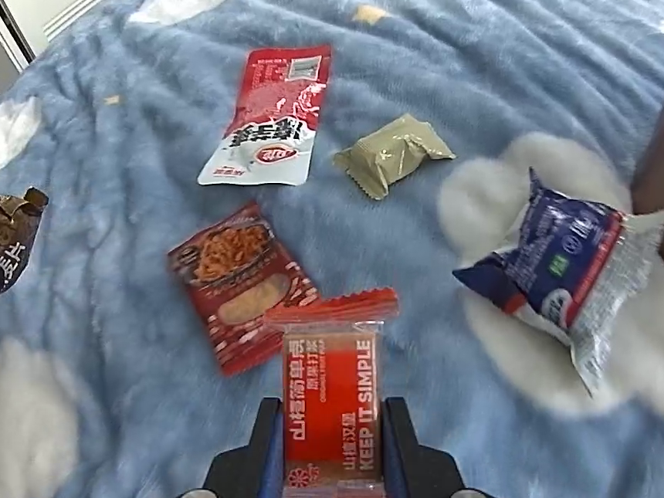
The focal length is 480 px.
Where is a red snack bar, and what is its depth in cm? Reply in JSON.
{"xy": [235, 271], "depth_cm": 22.7}
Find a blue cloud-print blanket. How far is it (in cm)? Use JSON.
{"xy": [522, 13], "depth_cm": 30.9}
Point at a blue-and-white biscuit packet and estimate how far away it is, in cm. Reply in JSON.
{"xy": [569, 264], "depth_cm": 16.8}
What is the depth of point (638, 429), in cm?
15.6
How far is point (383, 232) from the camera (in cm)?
22.6
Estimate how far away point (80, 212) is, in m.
0.286
